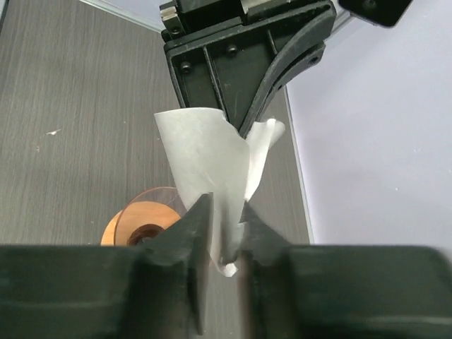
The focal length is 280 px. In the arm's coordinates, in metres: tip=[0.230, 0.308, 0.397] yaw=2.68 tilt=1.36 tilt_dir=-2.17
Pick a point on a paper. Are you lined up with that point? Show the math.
Paper: at (210, 159)
Going straight down, the gripper lands at: (221, 202)
Offset right in the picture ≈ -0.008 m
Offset up in the picture ≈ 0.024 m
Picture right, in the arm's axes = (cos(yaw), sin(yaw)) = (cos(2.68), sin(2.68)) = (-0.895, 0.445)
Picture up, in the arm's axes = (-sin(yaw), cos(yaw)) = (-0.445, -0.895)
Move = offset right · picture right + offset up · picture up = -0.008 · (-0.895, 0.445) + 0.024 · (-0.445, -0.895) = (-0.004, -0.025) m
Target = tip + move = (0.230, 0.308) + (-0.004, -0.025) = (0.226, 0.283) m
Distance to move = √((-0.004)² + (-0.025)²) = 0.025 m
Lined up (within 0.02 m)? 0.025 ≥ 0.02, so no
